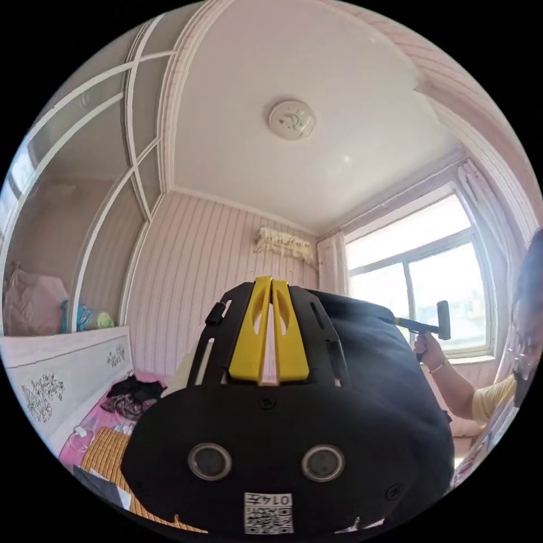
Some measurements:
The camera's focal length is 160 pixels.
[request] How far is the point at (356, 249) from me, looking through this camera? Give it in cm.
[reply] 309.7 cm from the camera.
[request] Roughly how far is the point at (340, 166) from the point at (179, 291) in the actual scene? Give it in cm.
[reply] Close to 295.9 cm.
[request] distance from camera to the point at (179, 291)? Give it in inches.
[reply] It's 83.4 in away.
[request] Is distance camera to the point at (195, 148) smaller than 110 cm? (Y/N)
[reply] N.
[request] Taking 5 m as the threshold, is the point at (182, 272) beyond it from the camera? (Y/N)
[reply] N.
